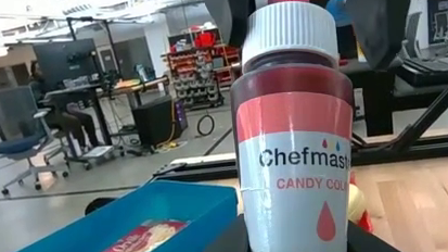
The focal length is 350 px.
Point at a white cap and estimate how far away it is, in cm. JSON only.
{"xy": [290, 25], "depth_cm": 7.6}
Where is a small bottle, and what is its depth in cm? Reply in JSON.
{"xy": [292, 92], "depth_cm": 7.1}
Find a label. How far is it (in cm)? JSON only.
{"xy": [292, 124], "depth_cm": 7.0}
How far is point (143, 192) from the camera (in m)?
0.578
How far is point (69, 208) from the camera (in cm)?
307.5
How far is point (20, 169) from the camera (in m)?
4.631
